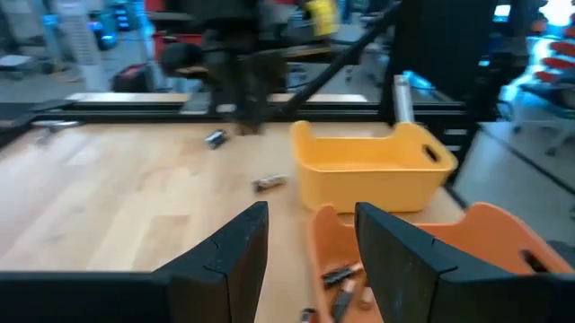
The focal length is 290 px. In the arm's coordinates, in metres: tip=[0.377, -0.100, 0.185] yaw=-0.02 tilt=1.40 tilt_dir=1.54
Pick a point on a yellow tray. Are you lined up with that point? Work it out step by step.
Yellow tray: pixel (388, 171)
Going straight down, the gripper lands: below the picture
Offset right in the picture ~ 0.111 m
Offset up in the picture ~ 0.210 m
Picture right, in the arm's axes = (cos(yaw), sin(yaw)) = (cos(-0.02), sin(-0.02)) = (1.000, -0.020)
Picture up, in the arm's axes = (-sin(yaw), cos(yaw)) = (0.020, 1.000)
Move = offset right * picture right + offset up * picture up = 0.111 * (1.000, -0.020) + 0.210 * (0.020, 1.000) = (0.115, 0.208) m
New position = tip + move = (0.377, -0.100) + (0.115, 0.208) = (0.492, 0.108) m
Length of the move = sqrt(0.115**2 + 0.208**2) = 0.238 m
Lined up (within 0.02 m)? 0.238 >= 0.02, so no
